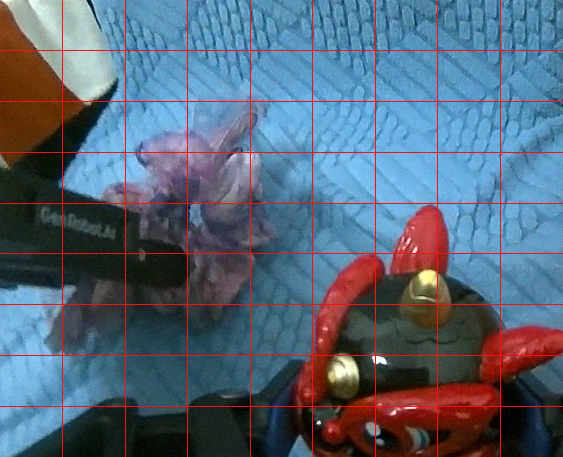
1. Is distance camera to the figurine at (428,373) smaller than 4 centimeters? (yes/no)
no
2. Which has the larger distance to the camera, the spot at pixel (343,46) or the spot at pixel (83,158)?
spot at pixel (83,158)
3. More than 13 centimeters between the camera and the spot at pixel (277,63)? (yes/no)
yes
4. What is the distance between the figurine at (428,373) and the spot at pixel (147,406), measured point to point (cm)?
16.6
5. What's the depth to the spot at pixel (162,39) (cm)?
35.2
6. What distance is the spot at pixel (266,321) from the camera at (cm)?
23.6
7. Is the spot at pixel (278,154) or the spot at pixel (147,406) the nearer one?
spot at pixel (147,406)
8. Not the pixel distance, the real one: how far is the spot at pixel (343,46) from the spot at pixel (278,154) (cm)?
7.9
